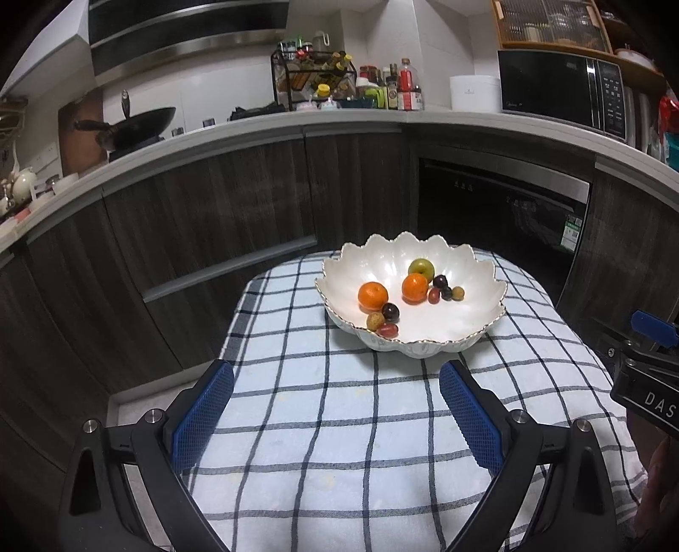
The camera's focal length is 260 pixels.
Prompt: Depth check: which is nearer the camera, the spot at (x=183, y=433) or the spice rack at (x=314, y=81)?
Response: the spot at (x=183, y=433)

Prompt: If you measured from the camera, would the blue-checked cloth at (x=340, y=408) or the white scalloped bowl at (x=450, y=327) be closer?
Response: the blue-checked cloth

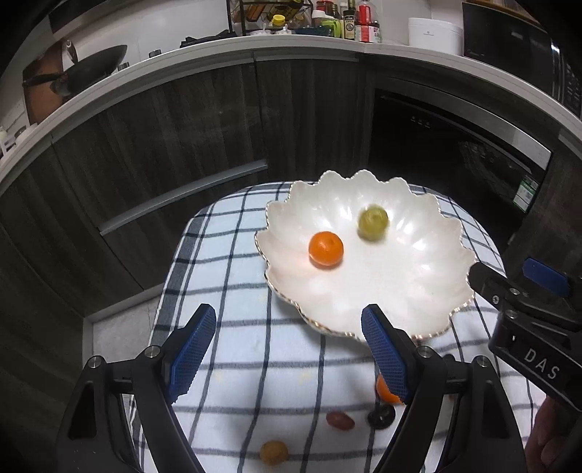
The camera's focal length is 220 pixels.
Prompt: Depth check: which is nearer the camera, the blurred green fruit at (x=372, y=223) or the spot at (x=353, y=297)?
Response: the spot at (x=353, y=297)

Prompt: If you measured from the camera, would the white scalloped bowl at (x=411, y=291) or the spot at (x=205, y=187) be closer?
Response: the white scalloped bowl at (x=411, y=291)

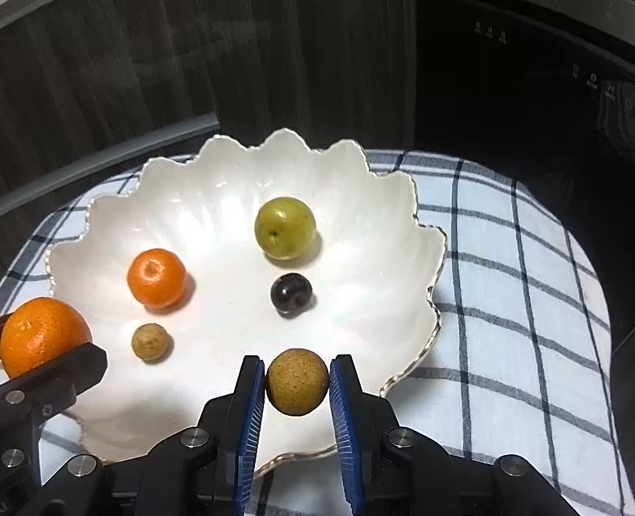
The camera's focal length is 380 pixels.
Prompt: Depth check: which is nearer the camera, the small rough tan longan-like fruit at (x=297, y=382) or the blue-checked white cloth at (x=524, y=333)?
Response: the small rough tan longan-like fruit

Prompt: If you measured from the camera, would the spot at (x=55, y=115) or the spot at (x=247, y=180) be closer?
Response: the spot at (x=247, y=180)

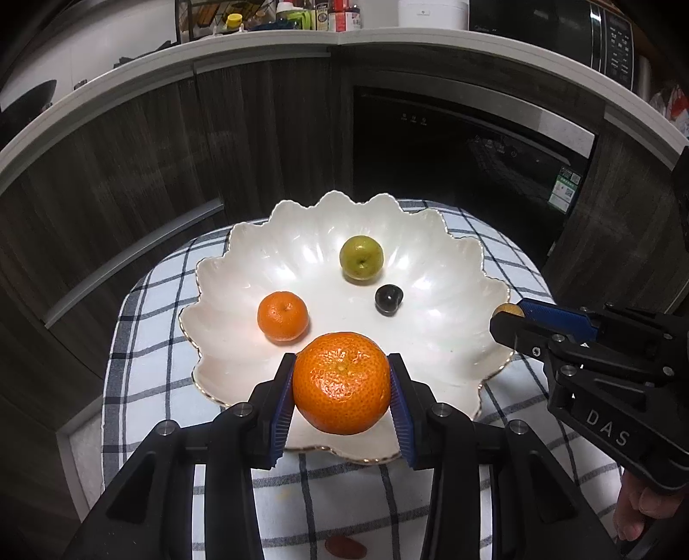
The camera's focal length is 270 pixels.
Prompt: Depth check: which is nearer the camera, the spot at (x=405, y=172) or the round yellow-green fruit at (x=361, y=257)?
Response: the round yellow-green fruit at (x=361, y=257)

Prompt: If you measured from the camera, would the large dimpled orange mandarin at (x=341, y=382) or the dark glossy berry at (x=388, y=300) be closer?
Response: the large dimpled orange mandarin

